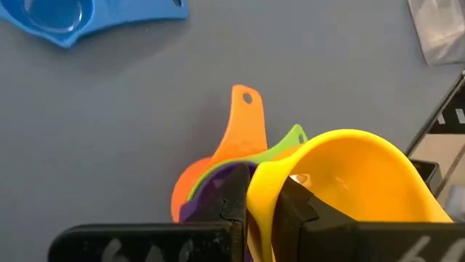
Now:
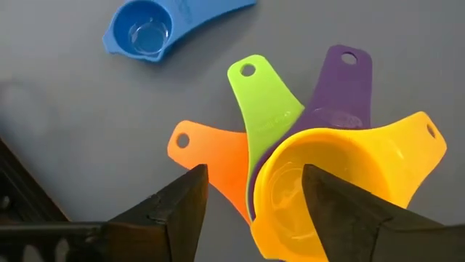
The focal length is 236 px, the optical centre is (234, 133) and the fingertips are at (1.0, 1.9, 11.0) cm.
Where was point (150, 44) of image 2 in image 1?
[55, 19]
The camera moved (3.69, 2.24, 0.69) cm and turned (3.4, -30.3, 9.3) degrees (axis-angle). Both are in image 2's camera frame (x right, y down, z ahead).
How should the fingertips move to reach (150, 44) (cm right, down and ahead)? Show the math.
Match in image 1: (55, 19)
Lens distortion: small
Without the rotation = (55, 19) rotated by (-3.4, 30.3, -9.3) degrees = (196, 72)
Shift in x = 196 - 150 = 46 px
Pixels from centre = 196 - 234 = -38 px
Depth = (focal length * move right - pixels from centre * move ahead) / shift = (236 * 3.69 - (-38) * 0.69) / 46 = (870.84 - (-26.22)) / 46 = 897.06 / 46 = 19.5 cm
Right of the camera = (x - centre x) * depth / focal length = (150 - 234) * 19.5 / 236 = -6.9 cm
Down from the camera = (y - centre y) * depth / focal length = (44 - 133) * 19.5 / 236 = -7.4 cm
From the fingertips = (right, down, depth) - fingertips = (-6.9, -7.4, 19.5) - (1.0, 1.9, 11.0) = (-7.9, -9.3, 8.5) cm
Would closing now pinch that exact spot? no
